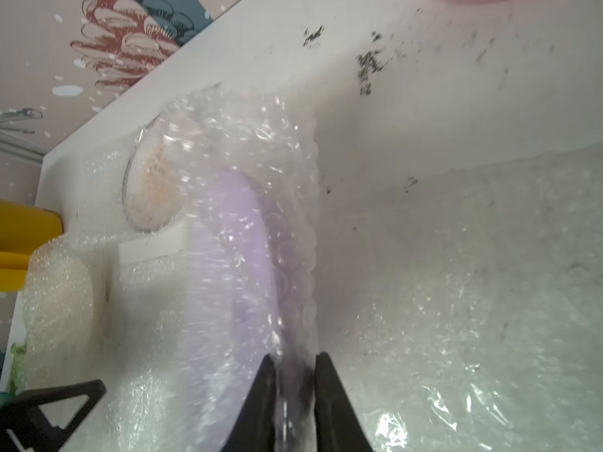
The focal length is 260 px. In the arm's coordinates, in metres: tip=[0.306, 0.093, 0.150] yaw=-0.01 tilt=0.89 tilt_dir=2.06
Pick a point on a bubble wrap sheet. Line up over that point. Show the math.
Bubble wrap sheet: pixel (170, 322)
Going straight down, the gripper lands at: (296, 366)
Error right in the picture ≈ -0.260 m
Error up in the picture ≈ -0.006 m, ignoring height (the point only appears above the landing spot because of the viewpoint)
Picture right, in the arm's axes = (cos(yaw), sin(yaw)) = (cos(-0.01), sin(-0.01)) = (1.000, -0.010)
Picture up, in the arm's axes = (-sin(yaw), cos(yaw)) = (0.010, 1.000)
Move = error right × picture right + error up × picture up = -0.260 × (1.000, -0.010) + (-0.006) × (0.010, 1.000) = (-0.260, -0.003) m
Target = tip + move = (0.306, 0.093) + (-0.260, -0.003) = (0.046, 0.090) m
Length of the move = √((-0.260)² + (-0.003)²) = 0.260 m
Lined up to begin with (within 0.02 m)? 0.260 ≥ 0.02, so no
